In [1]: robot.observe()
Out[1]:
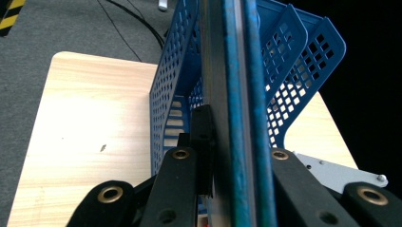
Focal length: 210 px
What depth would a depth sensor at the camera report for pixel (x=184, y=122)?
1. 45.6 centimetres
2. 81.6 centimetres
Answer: 1
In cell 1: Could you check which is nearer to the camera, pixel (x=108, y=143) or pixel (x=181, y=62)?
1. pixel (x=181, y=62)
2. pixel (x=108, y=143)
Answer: 1
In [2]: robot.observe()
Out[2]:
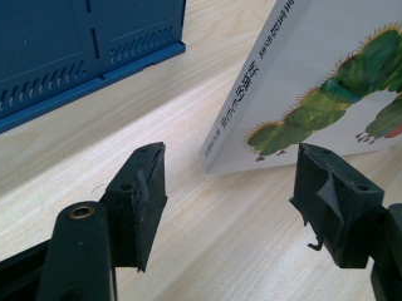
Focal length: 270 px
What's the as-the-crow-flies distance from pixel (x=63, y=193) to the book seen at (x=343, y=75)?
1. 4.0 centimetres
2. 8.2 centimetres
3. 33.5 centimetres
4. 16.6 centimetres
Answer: 4
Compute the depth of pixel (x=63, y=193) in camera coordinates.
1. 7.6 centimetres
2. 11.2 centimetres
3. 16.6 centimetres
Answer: 3
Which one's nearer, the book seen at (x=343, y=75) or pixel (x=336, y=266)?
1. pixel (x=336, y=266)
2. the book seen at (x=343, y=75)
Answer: 2
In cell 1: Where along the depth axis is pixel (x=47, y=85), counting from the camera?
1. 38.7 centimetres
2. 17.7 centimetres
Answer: 1
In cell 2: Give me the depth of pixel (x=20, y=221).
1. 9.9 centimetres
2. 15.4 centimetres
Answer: 2
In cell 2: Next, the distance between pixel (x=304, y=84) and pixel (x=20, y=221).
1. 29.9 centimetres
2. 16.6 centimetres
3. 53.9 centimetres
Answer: 2
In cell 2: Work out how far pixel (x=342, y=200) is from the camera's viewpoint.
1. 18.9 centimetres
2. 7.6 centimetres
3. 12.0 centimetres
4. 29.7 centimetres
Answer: 2
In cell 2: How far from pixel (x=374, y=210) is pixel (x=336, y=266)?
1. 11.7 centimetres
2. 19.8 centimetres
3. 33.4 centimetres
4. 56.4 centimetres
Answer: 1
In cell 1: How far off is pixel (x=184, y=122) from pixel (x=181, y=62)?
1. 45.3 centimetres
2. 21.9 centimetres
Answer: 2
